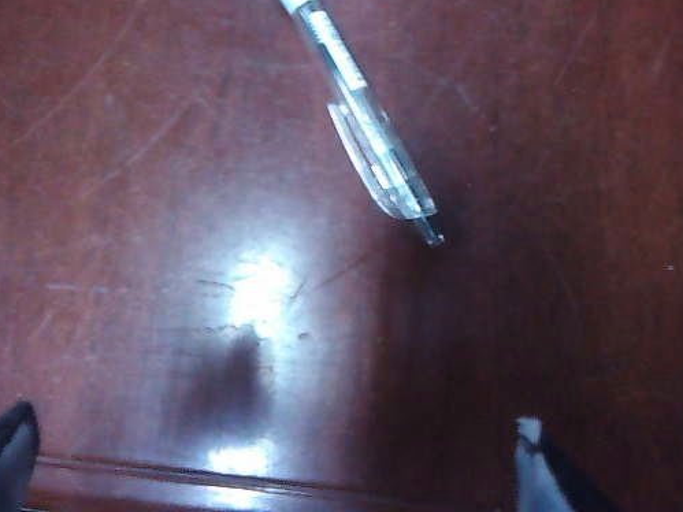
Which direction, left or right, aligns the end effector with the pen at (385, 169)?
Right
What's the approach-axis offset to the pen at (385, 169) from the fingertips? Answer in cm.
Around 10.8 cm
